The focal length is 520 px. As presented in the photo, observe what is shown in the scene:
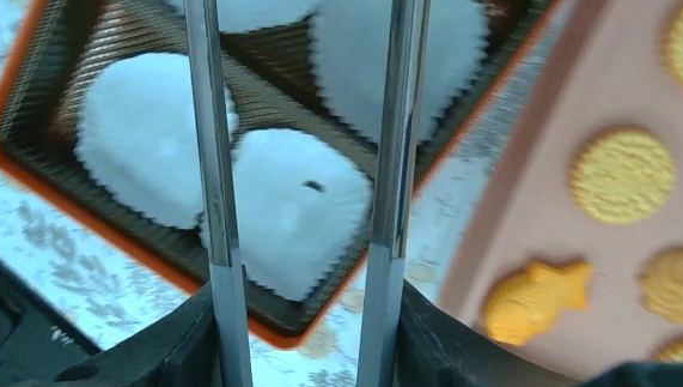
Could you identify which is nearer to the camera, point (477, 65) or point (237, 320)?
point (237, 320)

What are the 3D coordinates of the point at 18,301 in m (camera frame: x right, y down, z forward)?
(-0.221, 0.074, 0.338)

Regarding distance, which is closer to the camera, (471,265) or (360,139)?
(360,139)

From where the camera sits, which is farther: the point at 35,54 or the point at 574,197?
the point at 574,197

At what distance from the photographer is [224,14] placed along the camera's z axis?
0.887ft

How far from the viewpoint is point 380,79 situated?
0.275 meters

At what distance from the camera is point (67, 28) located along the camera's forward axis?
257 mm

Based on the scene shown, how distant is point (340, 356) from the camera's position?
1.092ft

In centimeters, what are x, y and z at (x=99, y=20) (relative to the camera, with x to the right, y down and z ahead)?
(-13.2, -9.4, 27.5)

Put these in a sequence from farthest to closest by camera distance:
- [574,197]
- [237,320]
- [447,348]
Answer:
[574,197], [237,320], [447,348]

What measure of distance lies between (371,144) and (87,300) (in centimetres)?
22.0

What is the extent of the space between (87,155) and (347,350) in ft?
0.647

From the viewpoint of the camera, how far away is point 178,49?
0.278 m

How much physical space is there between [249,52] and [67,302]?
211 mm

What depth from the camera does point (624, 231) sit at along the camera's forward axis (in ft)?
0.923

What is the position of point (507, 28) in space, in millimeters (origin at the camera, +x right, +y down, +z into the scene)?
(78, -77, 249)

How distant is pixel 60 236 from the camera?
323 mm

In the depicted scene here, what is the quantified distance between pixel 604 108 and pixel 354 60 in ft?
0.417

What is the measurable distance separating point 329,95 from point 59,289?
0.745 ft

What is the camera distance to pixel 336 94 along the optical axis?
26.5cm

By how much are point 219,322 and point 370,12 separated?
0.680 feet

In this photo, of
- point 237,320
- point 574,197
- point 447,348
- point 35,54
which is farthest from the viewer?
point 574,197

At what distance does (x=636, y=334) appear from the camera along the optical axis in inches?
11.71
